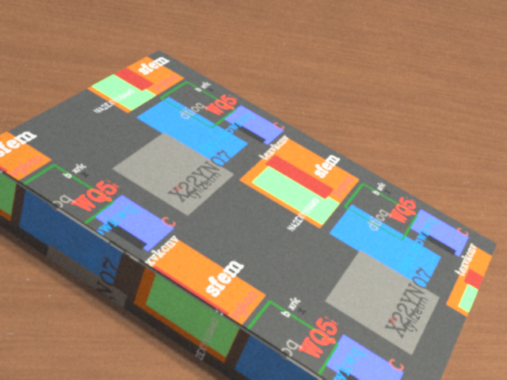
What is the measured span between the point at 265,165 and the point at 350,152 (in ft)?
0.324

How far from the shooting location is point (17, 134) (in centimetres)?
31.8

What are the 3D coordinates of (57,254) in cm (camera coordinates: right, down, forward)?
(-7.8, 2.6, 30.5)

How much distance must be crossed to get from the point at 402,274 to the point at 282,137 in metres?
0.095

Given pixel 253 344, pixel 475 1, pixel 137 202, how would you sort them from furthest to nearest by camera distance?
pixel 475 1
pixel 137 202
pixel 253 344

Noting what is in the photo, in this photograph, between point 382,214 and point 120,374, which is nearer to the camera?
point 120,374

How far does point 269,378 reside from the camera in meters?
0.281

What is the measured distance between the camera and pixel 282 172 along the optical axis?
357mm

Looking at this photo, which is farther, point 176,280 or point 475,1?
point 475,1

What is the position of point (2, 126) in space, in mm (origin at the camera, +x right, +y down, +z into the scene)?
(-119, -30, 363)

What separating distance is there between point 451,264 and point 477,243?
27mm

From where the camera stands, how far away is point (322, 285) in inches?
12.06

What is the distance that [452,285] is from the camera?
33.2 cm

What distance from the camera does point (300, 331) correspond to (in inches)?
11.15

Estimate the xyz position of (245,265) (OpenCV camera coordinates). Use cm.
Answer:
(-0.3, 3.0, 30.1)

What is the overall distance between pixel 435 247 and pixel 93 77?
20.3 cm

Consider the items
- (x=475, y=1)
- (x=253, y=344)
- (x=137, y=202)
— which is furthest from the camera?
(x=475, y=1)

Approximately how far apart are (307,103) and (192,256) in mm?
200

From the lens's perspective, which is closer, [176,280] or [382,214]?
[176,280]

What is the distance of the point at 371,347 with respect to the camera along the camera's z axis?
0.288 meters

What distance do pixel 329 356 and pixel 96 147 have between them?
13.3 centimetres

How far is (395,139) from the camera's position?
0.469 m

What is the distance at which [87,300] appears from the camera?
29.9 cm
